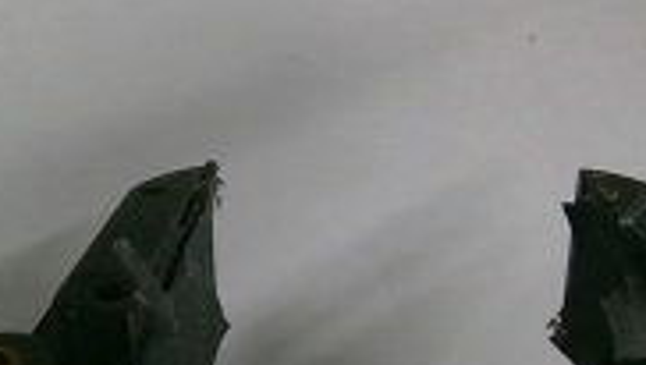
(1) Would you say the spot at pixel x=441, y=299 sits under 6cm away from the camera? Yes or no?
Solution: no
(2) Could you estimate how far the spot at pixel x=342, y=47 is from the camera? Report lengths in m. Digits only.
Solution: 0.167
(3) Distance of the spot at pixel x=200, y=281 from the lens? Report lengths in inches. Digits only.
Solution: 3.6
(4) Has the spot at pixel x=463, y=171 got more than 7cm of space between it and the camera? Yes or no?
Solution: yes
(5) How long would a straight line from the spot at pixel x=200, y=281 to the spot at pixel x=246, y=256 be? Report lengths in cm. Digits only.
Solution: 4.5
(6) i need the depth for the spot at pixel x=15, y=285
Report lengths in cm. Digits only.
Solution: 12.4
